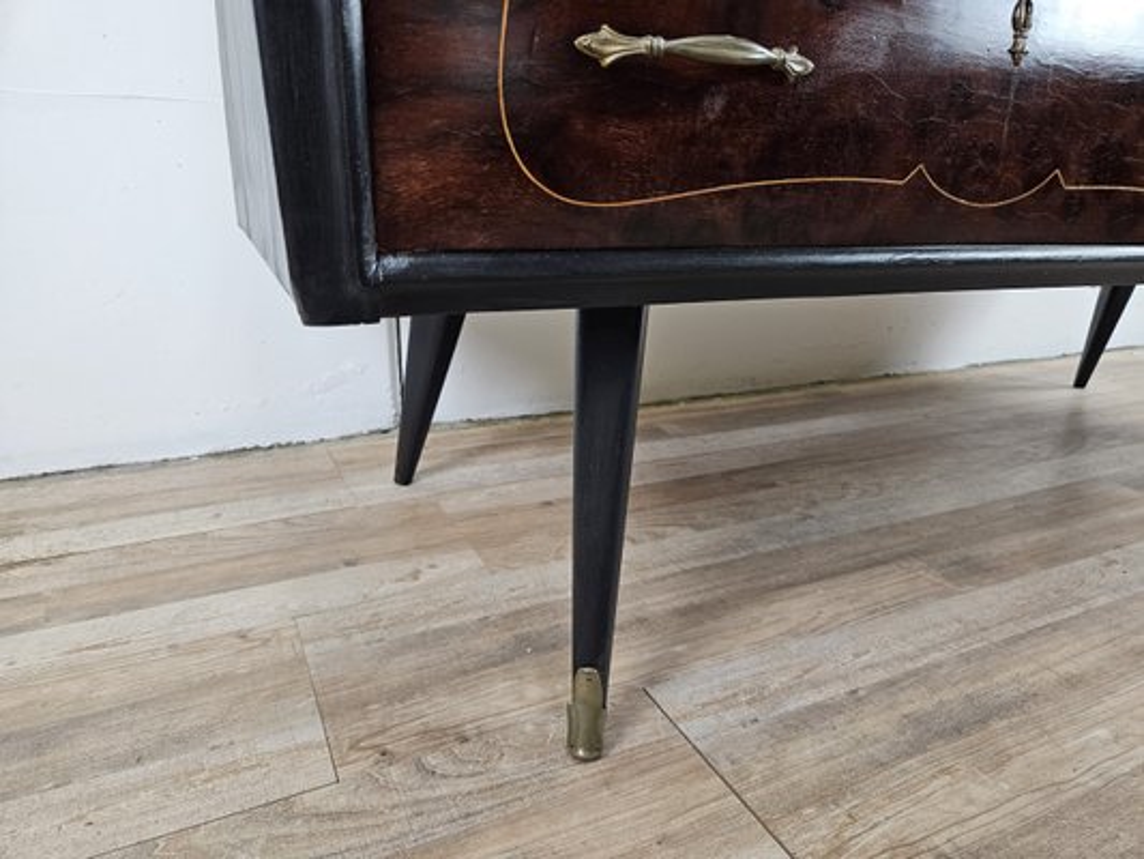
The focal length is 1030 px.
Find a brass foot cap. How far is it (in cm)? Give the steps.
Pixel: (587, 716)
Edges: (584, 759), (589, 668)
Size in the image = sqrt((589 - 584)^2 + (759 - 668)^2) = 91 px
Physical size: about 5.0 cm
Depth = focal length * physical size / size in the image = 1030 * 5.0 / 91 = 56.6 cm
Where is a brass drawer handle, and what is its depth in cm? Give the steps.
Pixel: (694, 50)
Edges: (576, 41), (812, 63)
Size in the image = sqrt((812 - 576)^2 + (63 - 41)^2) = 237 px
Physical size: about 10.7 cm
Depth = focal length * physical size / size in the image = 1030 * 10.7 / 237 = 46.5 cm
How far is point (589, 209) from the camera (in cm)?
48.6
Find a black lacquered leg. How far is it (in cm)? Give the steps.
Pixel: (599, 505)
Edges: (582, 759), (612, 312)
Size in the image = sqrt((612 - 582)^2 + (759 - 312)^2) = 448 px
Physical size: about 24.0 cm
Depth = focal length * physical size / size in the image = 1030 * 24.0 / 448 = 55.2 cm
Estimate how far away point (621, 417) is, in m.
0.548
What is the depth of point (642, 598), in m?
0.758
